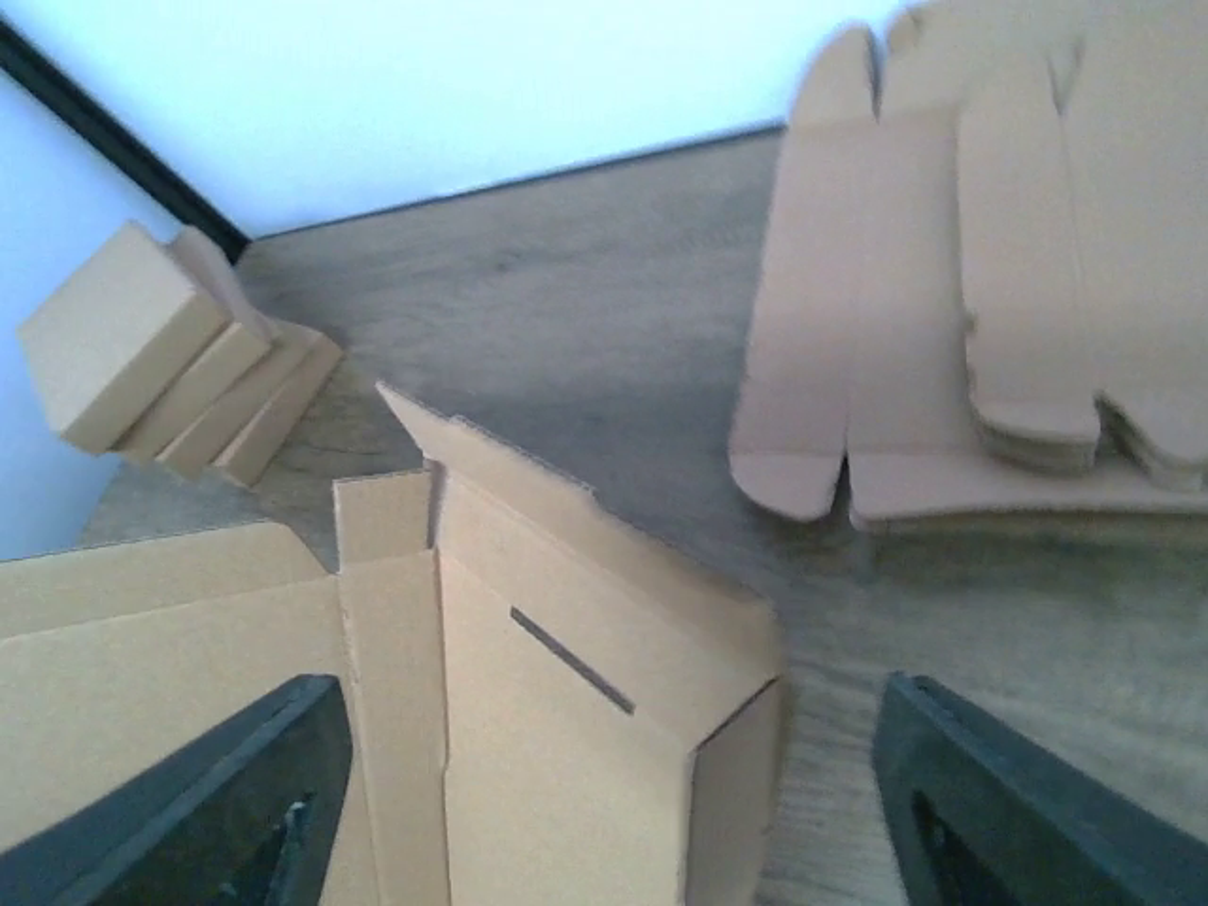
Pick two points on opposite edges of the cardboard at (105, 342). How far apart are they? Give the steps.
Actual span ≈ 13.5 cm
Endpoints: (43, 408), (179, 266)
Span in the image = √((179 - 43)² + (408 - 266)²) = 197 px
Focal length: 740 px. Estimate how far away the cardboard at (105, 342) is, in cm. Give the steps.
Distance from the camera = focal length · actual span / span in the image = 740 · 13.5 / 197 = 50.7 cm
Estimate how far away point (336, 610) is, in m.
0.23
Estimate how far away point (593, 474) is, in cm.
44.0
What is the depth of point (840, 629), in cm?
33.4
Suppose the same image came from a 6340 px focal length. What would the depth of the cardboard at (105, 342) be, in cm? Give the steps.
Distance from the camera = focal length · actual span / span in the image = 6340 · 13.5 / 197 = 434.5 cm
